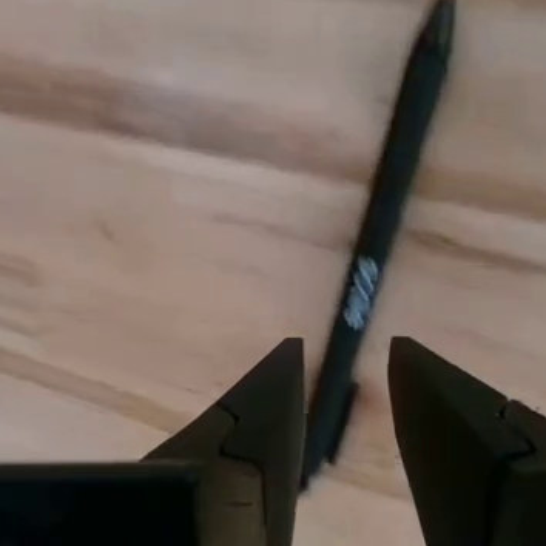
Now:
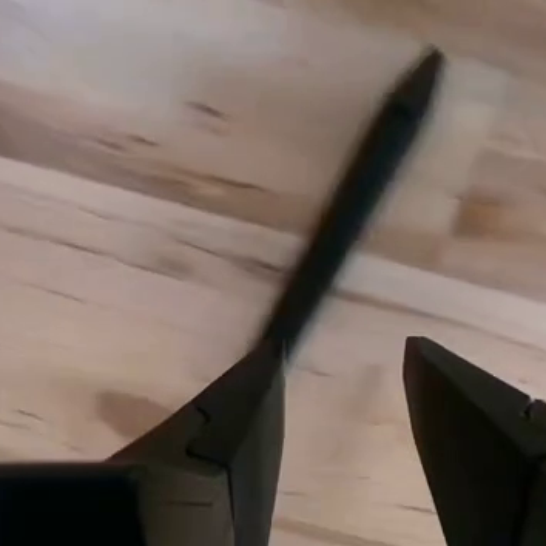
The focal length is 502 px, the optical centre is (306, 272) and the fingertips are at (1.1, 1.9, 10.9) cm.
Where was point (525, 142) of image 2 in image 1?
out of view
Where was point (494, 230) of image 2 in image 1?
out of view
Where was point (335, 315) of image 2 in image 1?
[476, 279]
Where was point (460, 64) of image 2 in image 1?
out of view
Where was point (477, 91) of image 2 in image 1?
out of view
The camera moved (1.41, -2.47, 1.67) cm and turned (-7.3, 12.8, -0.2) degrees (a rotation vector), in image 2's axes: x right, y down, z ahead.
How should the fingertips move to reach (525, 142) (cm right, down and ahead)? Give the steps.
In image 1: out of view, so can't triangulate
Estimated depth ≈ 10.1 cm
Right of the camera = (x − centre x) × depth / focal length = (525 − 306) × 10.1 / 502 = 4.4 cm
Down from the camera = (y − centre y) × depth / focal length = (142 − 272) × 10.1 / 502 = -2.6 cm
Offset = (right, down, depth) − fingertips = (4.4, -2.6, 10.1) − (1.1, 1.9, 10.9) = (3.3, -4.5, -0.8) cm
Between the fingers? no
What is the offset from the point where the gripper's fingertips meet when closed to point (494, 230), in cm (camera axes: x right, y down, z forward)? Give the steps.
In image 1: out of view, so can't triangulate
Estimated depth ≈ 10.9 cm
Right of the camera = (x − centre x) × depth / focal length = (494 − 306) × 10.9 / 502 = 4.1 cm
Down from the camera = (y − centre y) × depth / focal length = (230 − 272) × 10.9 / 502 = -0.9 cm
Offset = (right, down, depth) − fingertips = (4.1, -0.9, 10.9) − (1.1, 1.9, 10.9) = (3.0, -2.8, 0.0) cm
Between the fingers? no
